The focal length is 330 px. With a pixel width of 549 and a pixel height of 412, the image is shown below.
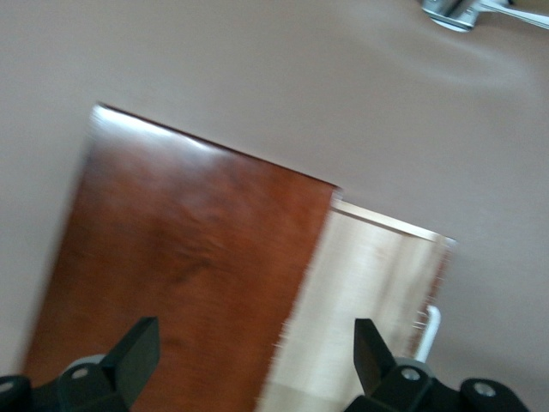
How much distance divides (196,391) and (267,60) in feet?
1.547

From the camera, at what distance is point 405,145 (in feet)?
1.706

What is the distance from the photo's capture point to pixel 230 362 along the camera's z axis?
1.096 ft

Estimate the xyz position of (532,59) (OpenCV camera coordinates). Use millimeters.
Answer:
(388, -228, 503)

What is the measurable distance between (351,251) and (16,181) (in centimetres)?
57.4

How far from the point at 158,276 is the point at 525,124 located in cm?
56.6

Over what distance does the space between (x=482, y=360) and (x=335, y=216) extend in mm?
361

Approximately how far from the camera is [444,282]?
52.2 cm

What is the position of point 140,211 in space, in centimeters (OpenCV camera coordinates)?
(-13.9, 0.2, 33.5)

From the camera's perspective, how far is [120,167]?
1.101ft

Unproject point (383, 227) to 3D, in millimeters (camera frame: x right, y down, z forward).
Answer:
(130, 22, 407)

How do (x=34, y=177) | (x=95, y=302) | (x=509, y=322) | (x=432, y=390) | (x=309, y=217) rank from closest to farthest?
1. (x=432, y=390)
2. (x=309, y=217)
3. (x=95, y=302)
4. (x=509, y=322)
5. (x=34, y=177)

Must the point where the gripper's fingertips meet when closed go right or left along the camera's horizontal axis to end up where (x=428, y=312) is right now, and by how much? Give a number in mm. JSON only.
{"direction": "right", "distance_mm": 167}

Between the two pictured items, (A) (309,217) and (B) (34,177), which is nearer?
(A) (309,217)

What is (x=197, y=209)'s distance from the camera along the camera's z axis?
331 mm

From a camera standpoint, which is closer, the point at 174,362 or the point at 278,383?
the point at 174,362

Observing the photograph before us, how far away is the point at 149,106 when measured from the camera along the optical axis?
0.547m

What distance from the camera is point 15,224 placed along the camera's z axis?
57.4 cm

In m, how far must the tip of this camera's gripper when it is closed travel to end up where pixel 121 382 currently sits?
0.065

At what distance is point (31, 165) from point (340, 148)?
526mm

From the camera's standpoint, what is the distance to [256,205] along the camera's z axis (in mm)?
326

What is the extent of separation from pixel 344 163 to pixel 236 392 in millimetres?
354

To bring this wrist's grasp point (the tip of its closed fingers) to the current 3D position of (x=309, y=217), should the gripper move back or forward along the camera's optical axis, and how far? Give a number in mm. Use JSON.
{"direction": "forward", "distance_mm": 158}

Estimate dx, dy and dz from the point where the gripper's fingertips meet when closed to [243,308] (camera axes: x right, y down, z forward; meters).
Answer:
(-0.024, 0.036, 0.167)

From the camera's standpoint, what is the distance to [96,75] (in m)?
0.553

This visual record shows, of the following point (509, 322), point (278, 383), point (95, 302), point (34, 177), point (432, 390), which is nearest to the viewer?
point (432, 390)

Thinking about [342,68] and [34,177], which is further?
[34,177]
